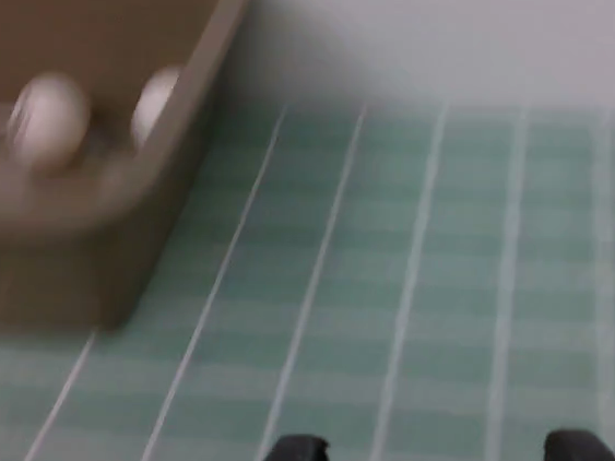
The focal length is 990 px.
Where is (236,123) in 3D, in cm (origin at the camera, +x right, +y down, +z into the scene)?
(-3.7, -5.6, 52.9)

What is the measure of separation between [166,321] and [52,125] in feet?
0.46

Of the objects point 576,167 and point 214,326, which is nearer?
point 214,326

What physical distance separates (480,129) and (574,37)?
6.9 cm

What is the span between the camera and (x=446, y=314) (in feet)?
1.36

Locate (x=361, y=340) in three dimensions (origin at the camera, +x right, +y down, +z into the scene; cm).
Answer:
(2.2, 4.6, 40.9)

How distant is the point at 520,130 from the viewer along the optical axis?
0.50 m

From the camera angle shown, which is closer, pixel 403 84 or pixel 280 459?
pixel 280 459

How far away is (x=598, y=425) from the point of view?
0.36m

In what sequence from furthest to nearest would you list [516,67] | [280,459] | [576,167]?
[516,67], [576,167], [280,459]

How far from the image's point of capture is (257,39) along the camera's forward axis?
0.54 meters

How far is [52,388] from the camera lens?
0.41 meters

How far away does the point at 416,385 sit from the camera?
38.9 centimetres

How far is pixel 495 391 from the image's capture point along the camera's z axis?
15.02 inches

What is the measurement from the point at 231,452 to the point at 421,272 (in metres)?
0.12

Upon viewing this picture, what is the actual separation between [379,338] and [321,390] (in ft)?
0.11

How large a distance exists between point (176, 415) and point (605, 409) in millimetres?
166

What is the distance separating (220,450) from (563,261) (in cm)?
16.9

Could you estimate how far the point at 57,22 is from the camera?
543mm

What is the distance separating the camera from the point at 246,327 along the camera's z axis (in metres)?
0.42

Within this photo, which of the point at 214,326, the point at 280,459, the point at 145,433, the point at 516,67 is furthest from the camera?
the point at 516,67

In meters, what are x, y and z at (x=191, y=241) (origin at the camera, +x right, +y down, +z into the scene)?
(-0.053, 0.005, 0.465)
